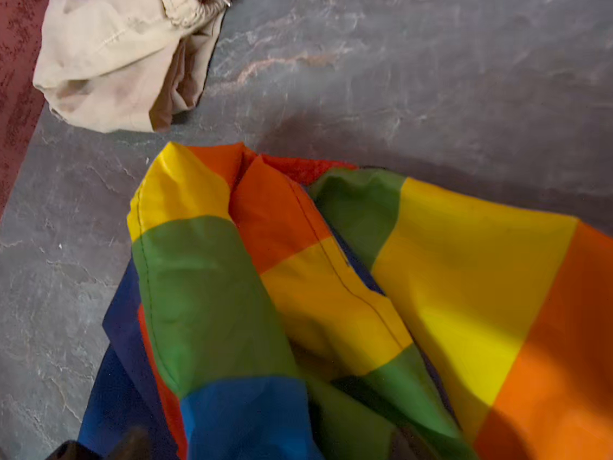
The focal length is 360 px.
depth of the point at <582, 84> ... 18.1 centimeters.
depth of the point at <505, 194> ... 18.6 centimeters.
depth of the point at <313, 308> ... 16.7 centimeters.
depth of the point at <297, 53> ... 25.8 centimeters.
depth of the point at <208, 45> ... 29.6 centimeters.
depth of the point at <558, 136> ... 18.2 centimeters.
the point at <460, 289> depth value ... 16.8 centimeters.
measured distance the point at <558, 136> to the point at <297, 53> ... 16.1 centimeters.
